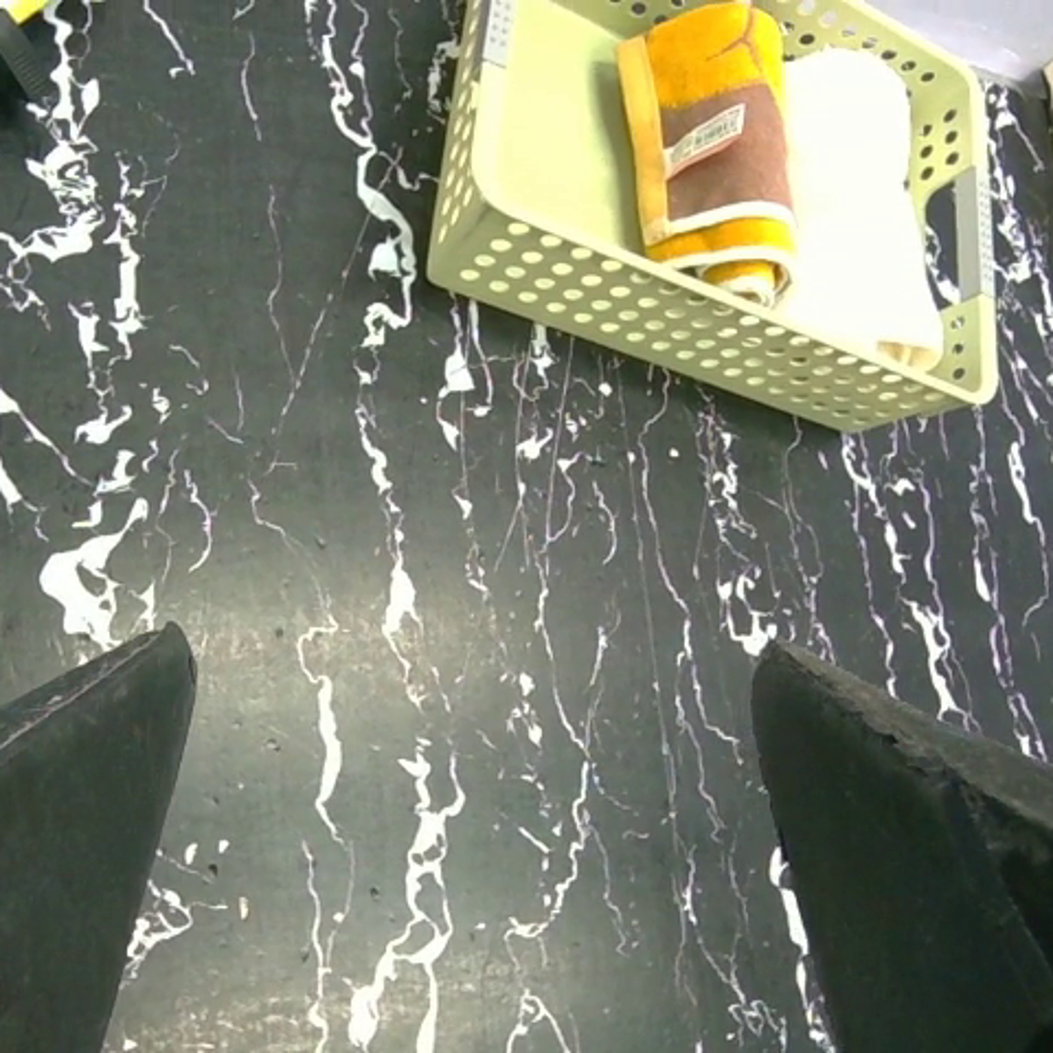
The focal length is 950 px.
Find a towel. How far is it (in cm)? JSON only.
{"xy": [698, 71], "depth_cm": 46.8}
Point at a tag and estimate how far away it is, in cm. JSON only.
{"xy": [705, 141], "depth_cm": 45.9}
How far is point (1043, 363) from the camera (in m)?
0.635
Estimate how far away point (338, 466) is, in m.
0.403
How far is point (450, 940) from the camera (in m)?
0.381
